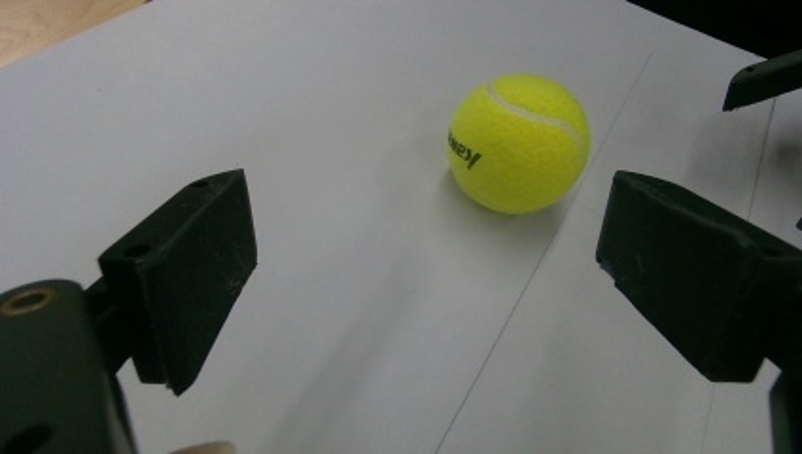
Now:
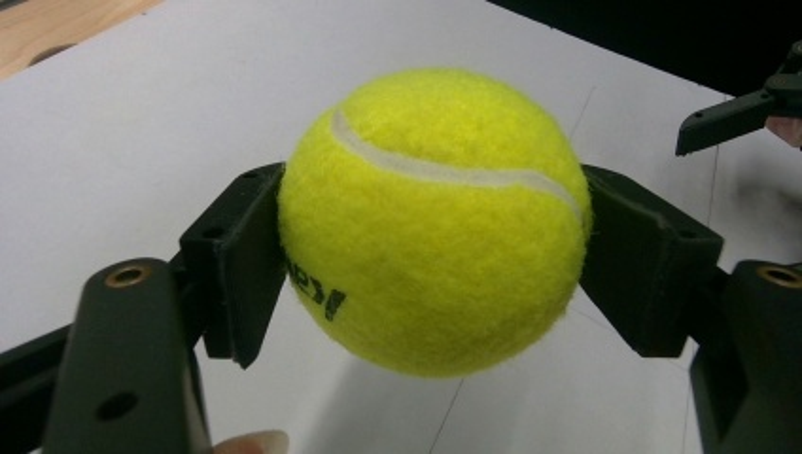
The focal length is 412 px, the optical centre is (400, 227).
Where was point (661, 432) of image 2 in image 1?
hidden
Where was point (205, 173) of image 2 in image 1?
[306, 94]
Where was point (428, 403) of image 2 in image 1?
[499, 289]
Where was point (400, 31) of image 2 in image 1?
out of view
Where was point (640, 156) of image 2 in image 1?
[691, 113]
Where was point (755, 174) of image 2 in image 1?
out of view
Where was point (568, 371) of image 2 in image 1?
hidden
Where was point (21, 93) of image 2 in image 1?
[149, 19]
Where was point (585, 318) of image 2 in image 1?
hidden
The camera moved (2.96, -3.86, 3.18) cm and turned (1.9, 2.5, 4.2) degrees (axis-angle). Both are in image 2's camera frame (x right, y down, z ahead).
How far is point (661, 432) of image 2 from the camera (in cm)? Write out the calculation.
Same point in image 1: hidden, so can't triangulate
Depth: about 17.3 cm
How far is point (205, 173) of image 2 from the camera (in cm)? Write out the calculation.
Same point in image 1: (306, 94)
Lens distortion: small
Without the rotation = (306, 94) rotated by (-1.9, -2.5, -4.2) degrees = (279, 115)
Parallax in x = 279 - 205 = 74 px
Pixels from centre = 279 - 400 = -121 px
Depth = (focal length * move right - pixels from centre * move ahead) / parallax = (412 * 2.96 - (-121) * 3.18) / 74 = (1219.52 - (-384.78)) / 74 = 1604.3 / 74 = 21.7 cm
